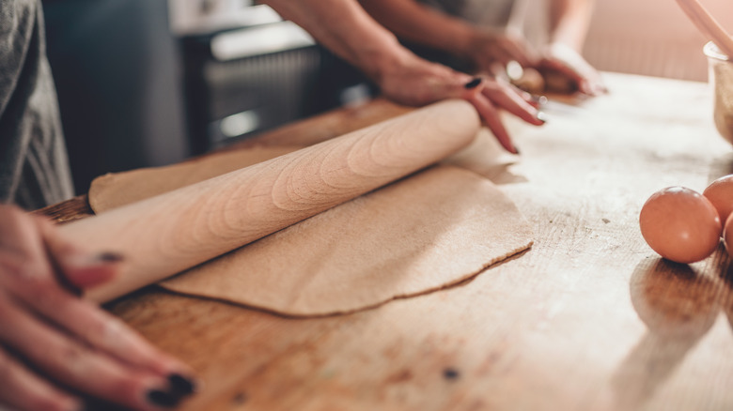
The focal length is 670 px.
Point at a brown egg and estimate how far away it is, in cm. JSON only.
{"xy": [680, 224], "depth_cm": 41.4}
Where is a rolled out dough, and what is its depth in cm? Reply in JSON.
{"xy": [345, 239], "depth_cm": 45.3}
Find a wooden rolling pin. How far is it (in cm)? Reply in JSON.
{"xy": [266, 195], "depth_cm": 42.9}
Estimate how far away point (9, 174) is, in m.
0.589
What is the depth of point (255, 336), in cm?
36.3
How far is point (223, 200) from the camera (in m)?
0.407
